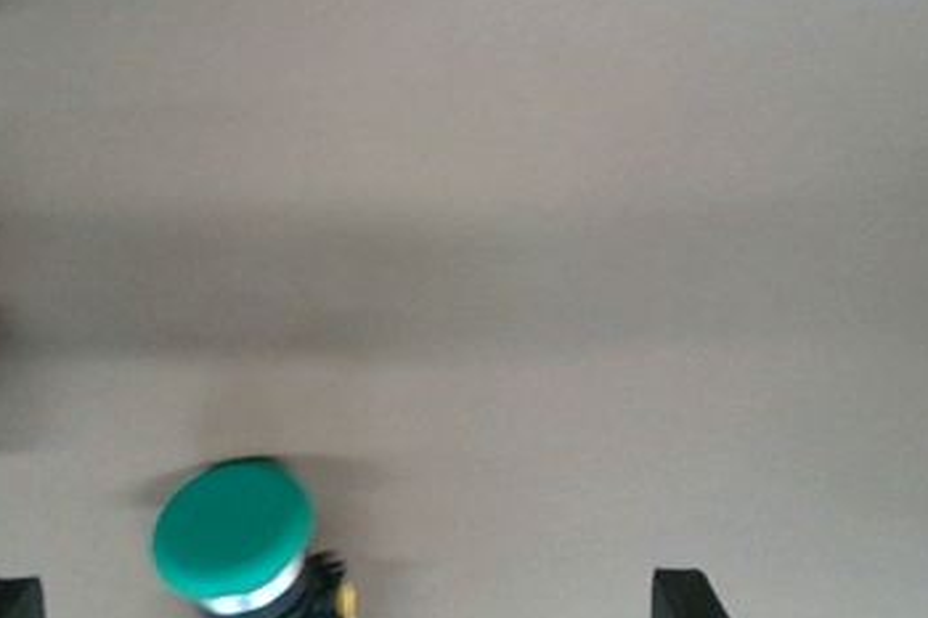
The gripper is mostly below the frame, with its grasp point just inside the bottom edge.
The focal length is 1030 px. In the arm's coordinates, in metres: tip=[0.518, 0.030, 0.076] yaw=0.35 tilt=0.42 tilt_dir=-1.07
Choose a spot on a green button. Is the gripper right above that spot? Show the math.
Green button: pixel (255, 608)
Where the gripper would land: (347, 299)
Error right in the image ≈ -0.026 m
Error up in the image ≈ -0.065 m
Image right, in the arm's axes = (cos(yaw), sin(yaw)) = (cos(0.35), sin(0.35)) = (0.939, 0.343)
Image up, in the arm's axes = (-sin(yaw), cos(yaw)) = (-0.343, 0.939)
Move = error right × image right + error up × image up = -0.026 × (0.939, 0.343) + (-0.065) × (-0.343, 0.939) = (-0.002, -0.070) m
New position = tip + move = (0.518, 0.030) + (-0.002, -0.070) = (0.516, -0.040) m
Length of the move = √((-0.002)² + (-0.070)²) = 0.070 m
Lined up (within 0.02 m)? 0.070 ≥ 0.02, so no
